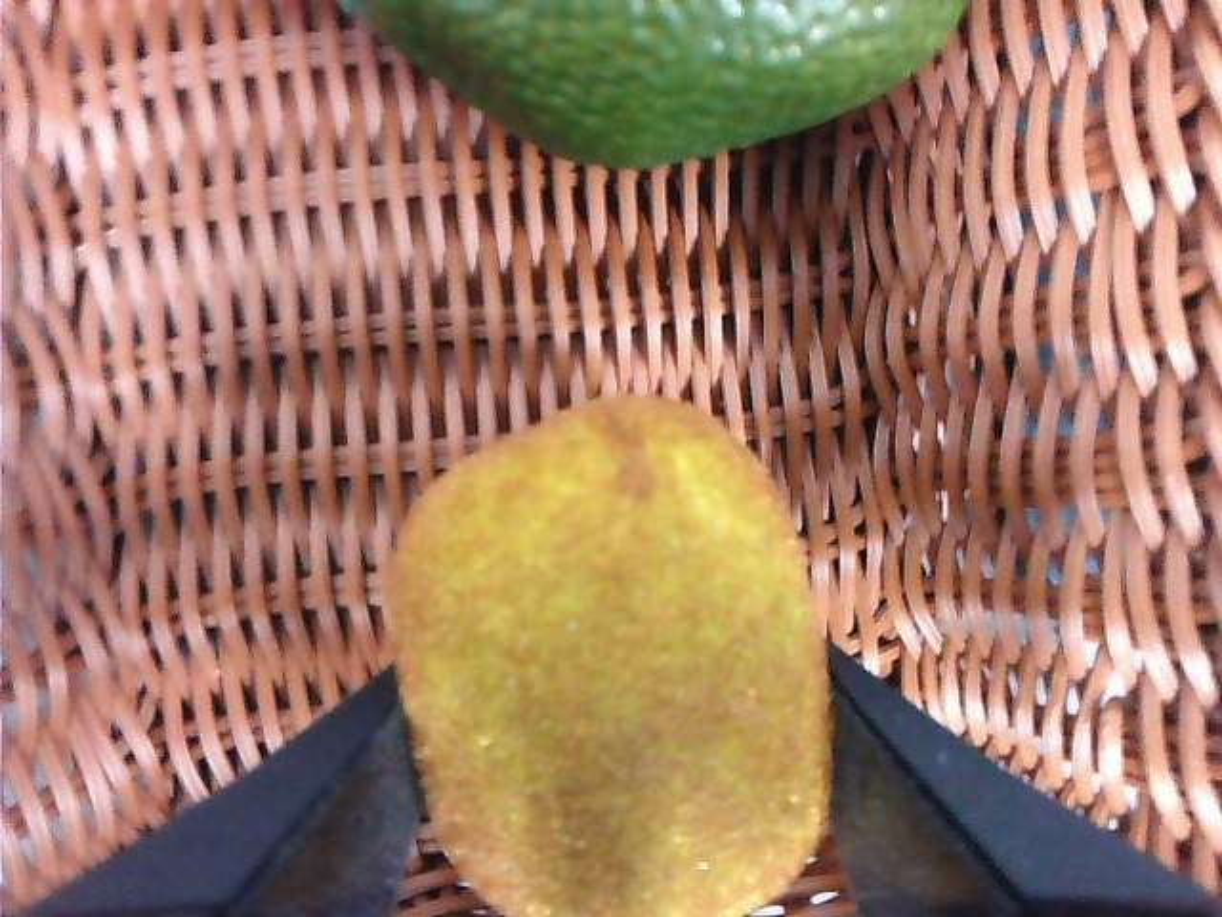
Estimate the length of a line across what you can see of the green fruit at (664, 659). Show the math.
Real size ≈ 5.1 cm
Edge pixels: (408, 710), (816, 629)
Size in pixels = √((816 - 408)² + (710 - 629)²) = 416 px
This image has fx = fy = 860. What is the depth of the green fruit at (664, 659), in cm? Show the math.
Depth = focal length × real size / size in pixels = 860 × 5.1 / 416 = 10.5 cm
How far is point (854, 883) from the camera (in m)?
0.10
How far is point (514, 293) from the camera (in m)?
0.15
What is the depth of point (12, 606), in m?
0.13
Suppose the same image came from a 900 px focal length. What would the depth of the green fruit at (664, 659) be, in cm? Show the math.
Depth = focal length × real size / size in pixels = 900 × 5.1 / 416 = 11.0 cm
